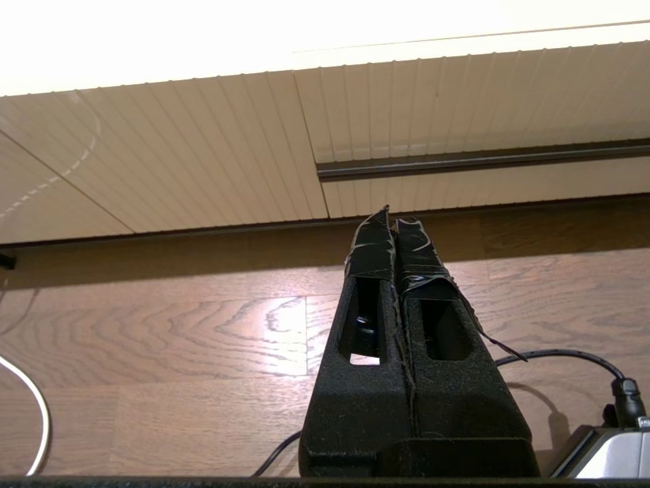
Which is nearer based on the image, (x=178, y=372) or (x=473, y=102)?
(x=473, y=102)

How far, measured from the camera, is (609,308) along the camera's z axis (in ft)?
2.19

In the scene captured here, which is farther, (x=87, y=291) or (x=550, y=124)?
(x=87, y=291)

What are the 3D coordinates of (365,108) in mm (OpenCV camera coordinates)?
(43, -137, 444)

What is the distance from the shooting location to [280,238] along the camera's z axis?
2.575ft

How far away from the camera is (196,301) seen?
2.528 ft

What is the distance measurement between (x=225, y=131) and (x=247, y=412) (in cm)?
44.1

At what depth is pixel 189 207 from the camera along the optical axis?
2.087ft

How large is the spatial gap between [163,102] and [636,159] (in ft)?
1.80

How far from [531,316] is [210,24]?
0.59 metres

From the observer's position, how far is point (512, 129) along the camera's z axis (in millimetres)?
476

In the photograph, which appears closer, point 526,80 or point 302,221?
point 526,80

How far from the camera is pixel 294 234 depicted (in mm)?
782

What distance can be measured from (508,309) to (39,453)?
2.568 feet

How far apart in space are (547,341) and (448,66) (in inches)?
18.53

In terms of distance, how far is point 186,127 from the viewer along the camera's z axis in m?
0.47

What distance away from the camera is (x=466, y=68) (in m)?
0.40

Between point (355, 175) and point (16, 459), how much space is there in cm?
70.7

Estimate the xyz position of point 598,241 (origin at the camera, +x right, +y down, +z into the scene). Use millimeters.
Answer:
(457, -4, 709)

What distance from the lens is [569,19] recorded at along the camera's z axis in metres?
0.38

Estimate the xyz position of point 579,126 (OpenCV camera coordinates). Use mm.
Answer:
(282, -130, 472)
